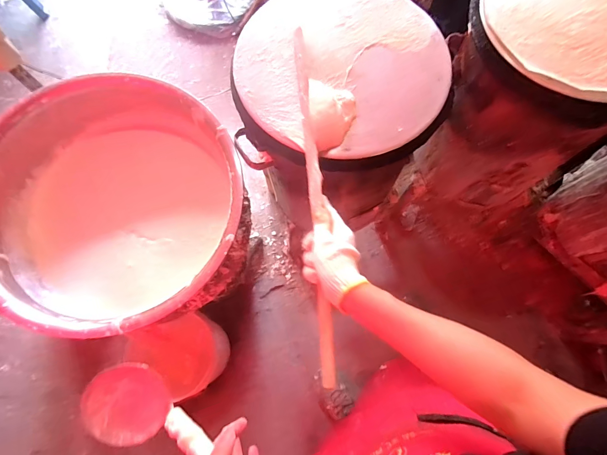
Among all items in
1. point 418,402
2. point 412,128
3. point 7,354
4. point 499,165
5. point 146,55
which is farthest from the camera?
point 146,55

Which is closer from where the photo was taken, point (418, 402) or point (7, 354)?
point (418, 402)

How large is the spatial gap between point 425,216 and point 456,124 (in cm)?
60.6

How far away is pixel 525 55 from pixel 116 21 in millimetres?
1856

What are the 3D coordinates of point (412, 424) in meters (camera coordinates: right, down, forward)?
(0.142, 0.256, 0.443)

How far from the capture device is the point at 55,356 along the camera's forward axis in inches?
49.06

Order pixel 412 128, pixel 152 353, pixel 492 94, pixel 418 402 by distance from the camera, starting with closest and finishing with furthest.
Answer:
pixel 418 402 → pixel 412 128 → pixel 492 94 → pixel 152 353

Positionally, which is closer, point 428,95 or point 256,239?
point 428,95

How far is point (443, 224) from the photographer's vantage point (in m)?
1.364

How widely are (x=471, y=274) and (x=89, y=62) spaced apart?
191.5 centimetres

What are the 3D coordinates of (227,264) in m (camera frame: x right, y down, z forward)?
(-0.168, 0.082, 0.780)

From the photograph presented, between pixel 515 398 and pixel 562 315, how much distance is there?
1.256m

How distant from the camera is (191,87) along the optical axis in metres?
1.571

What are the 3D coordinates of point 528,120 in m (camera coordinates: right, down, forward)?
(0.434, -0.206, 0.646)

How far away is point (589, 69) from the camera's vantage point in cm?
57.6

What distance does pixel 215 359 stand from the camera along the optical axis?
3.362 feet

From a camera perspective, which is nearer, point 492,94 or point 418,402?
point 418,402

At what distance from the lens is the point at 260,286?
1.305 m

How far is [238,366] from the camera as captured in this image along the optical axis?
120.3 centimetres

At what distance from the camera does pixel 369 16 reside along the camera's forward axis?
24.77 inches

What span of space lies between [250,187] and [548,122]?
1.077 metres

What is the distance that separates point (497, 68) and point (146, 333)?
1.115 m

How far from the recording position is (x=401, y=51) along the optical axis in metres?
0.608
